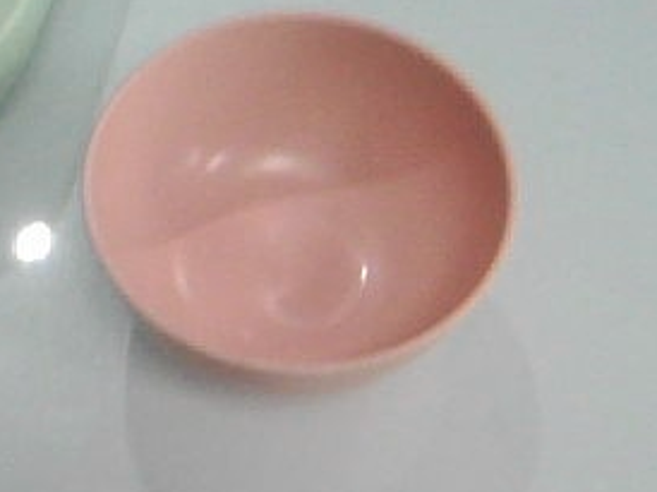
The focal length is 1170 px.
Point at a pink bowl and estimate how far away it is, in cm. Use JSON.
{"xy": [298, 183], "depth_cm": 41.7}
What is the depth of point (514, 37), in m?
0.47
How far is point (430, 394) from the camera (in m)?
0.39
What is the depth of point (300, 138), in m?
0.41
